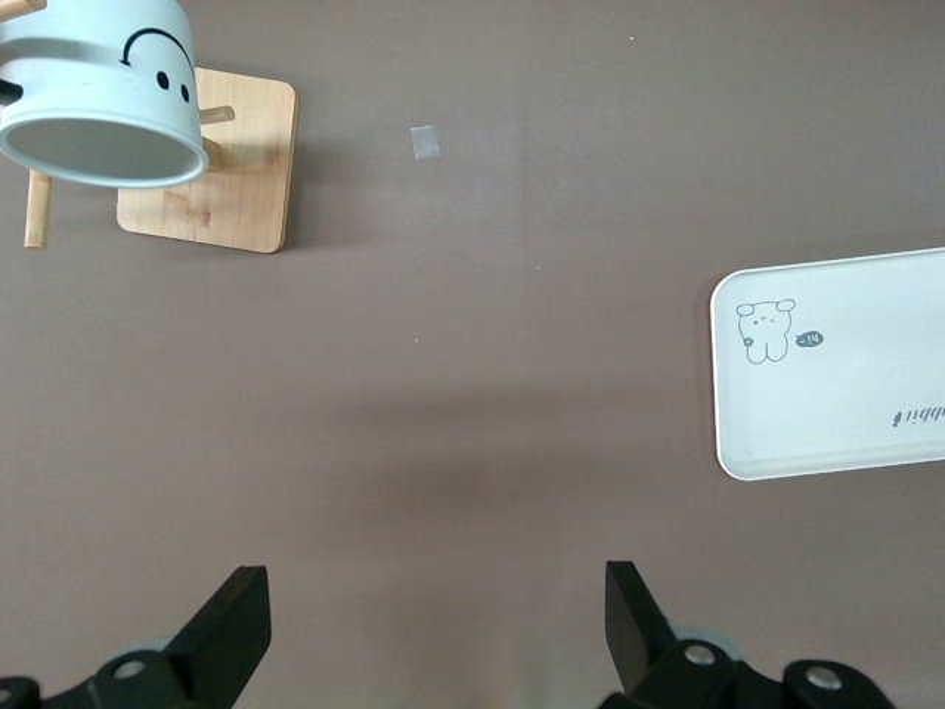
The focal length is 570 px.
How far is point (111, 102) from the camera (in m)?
0.27
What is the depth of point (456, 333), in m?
0.58
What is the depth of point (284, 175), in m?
0.54
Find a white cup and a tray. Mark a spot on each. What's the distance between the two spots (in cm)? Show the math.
White cup: at (96, 73), depth ≈ 26.8 cm
Tray: at (829, 347), depth ≈ 57.8 cm
Offset across the image ≈ 55.1 cm
Depth offset = 57.8 − 26.8 = 31.0 cm
Distance = √(offset across the image² + depth offset²) = √(55.1² + 31.0²) = 63.2 cm
